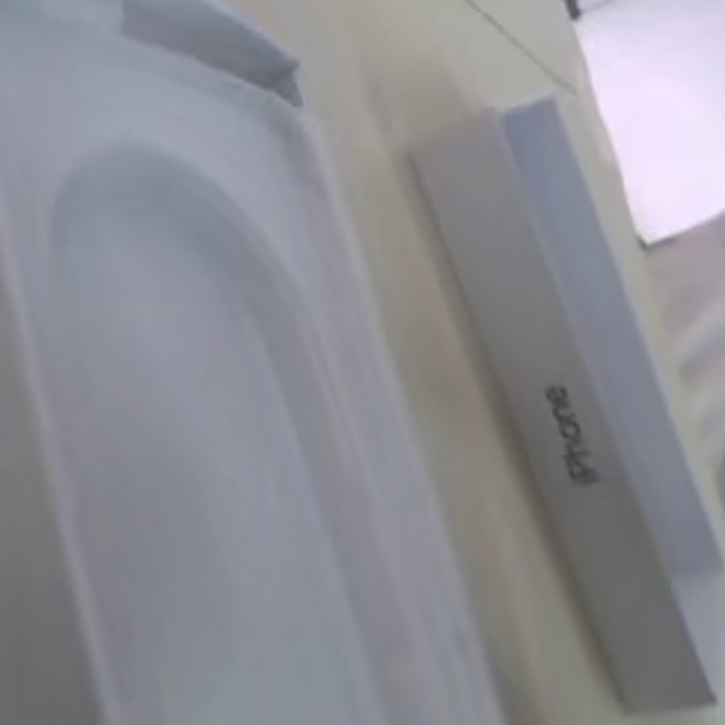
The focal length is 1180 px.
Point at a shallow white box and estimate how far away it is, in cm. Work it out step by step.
Location: (503, 182)
Edges: (480, 118), (705, 703)
Apparent span = √((705 − 480)² + (703 − 118)²) = 627 px
Physical span ≈ 19.3 cm
Distance = focal length × physical span / apparent span = 1180 × 19.3 / 627 = 36.3 cm
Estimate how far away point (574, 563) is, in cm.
36.7
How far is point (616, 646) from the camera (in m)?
0.368
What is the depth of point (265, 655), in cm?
18.9
